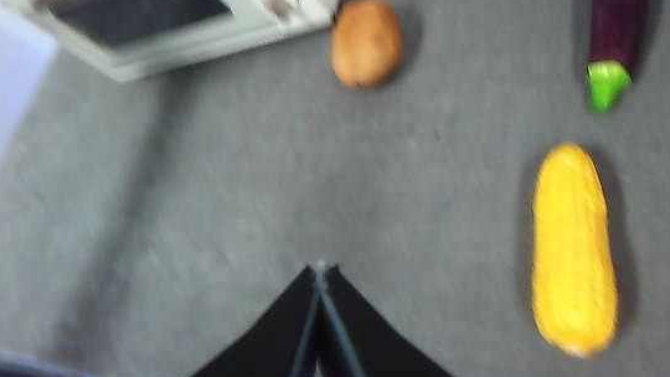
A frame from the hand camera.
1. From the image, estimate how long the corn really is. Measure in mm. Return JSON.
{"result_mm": 132}
